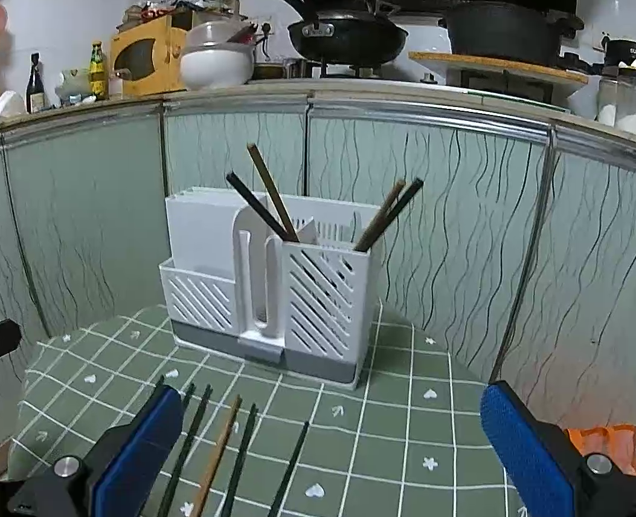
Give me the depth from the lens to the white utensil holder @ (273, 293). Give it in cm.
37.4 centimetres
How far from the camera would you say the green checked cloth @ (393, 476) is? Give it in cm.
28.4 centimetres
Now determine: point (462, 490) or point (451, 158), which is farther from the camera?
Point (451, 158)
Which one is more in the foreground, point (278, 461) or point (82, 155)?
Point (278, 461)
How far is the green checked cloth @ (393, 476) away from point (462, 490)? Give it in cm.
6.5 centimetres
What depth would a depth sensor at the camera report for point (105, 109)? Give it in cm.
73.4 centimetres
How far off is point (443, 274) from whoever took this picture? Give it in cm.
66.5 centimetres
